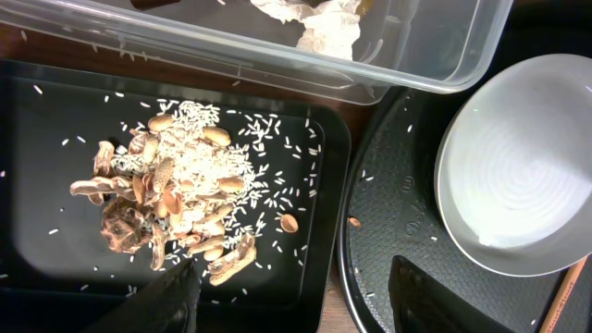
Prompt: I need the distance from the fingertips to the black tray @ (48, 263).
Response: Around 0.243 m.

